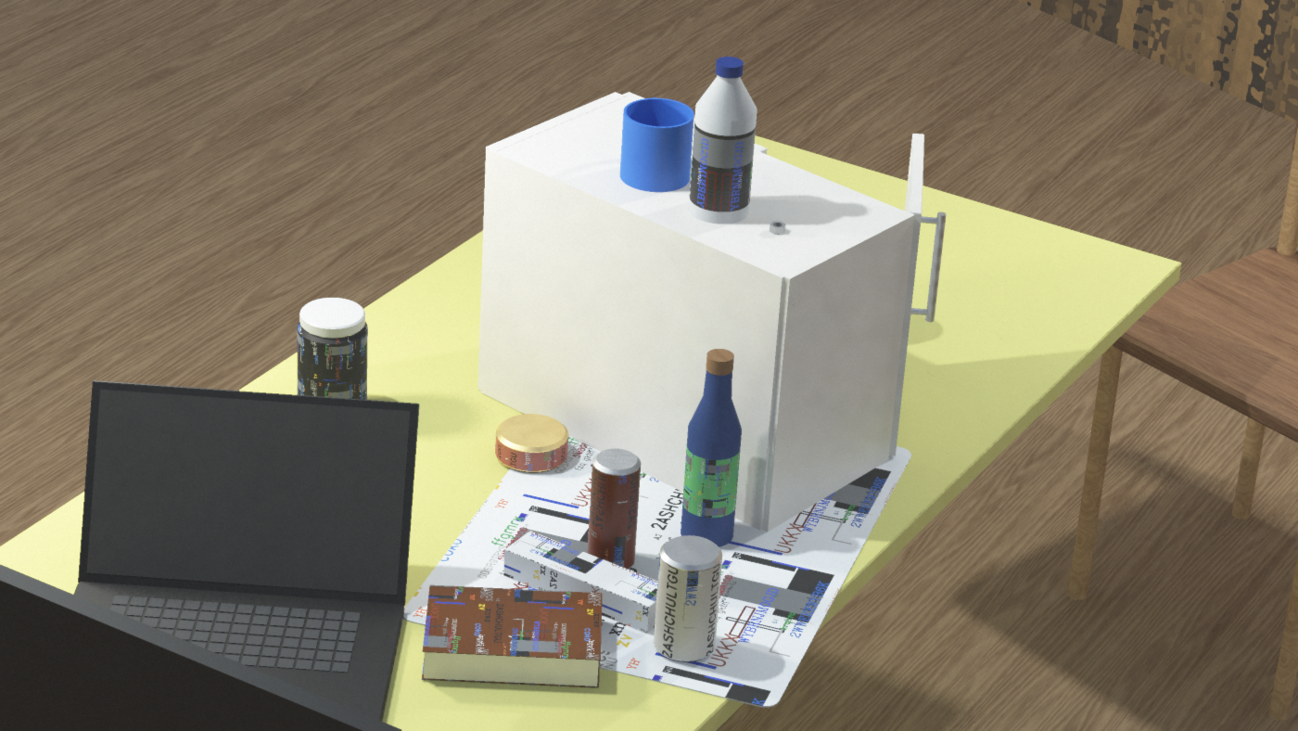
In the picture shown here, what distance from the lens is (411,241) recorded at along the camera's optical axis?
5576 mm

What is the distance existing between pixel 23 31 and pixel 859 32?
1.690 m

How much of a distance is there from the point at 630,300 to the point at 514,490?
0.847ft

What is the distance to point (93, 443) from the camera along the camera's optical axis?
340.6cm

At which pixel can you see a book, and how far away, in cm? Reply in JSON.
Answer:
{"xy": [513, 636], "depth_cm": 331.5}

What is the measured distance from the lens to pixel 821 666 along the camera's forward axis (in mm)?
4495

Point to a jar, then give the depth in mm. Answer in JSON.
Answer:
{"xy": [332, 350], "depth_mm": 3674}

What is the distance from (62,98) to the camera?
19.729 ft

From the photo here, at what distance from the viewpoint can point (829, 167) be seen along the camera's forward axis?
14.583ft

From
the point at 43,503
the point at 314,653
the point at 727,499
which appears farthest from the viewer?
the point at 43,503

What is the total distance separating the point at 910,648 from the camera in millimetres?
4546

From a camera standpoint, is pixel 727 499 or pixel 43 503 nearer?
pixel 727 499

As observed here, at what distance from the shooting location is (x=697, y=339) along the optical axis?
355.4cm

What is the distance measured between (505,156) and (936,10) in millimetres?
3110

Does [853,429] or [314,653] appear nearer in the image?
[314,653]

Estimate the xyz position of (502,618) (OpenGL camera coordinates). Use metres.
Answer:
(-0.154, -0.267, -3.344)

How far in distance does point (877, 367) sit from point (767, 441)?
0.191 meters

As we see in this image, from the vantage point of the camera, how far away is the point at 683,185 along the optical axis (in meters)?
3.617

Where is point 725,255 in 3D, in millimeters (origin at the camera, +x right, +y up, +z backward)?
(84, 121, -3481)
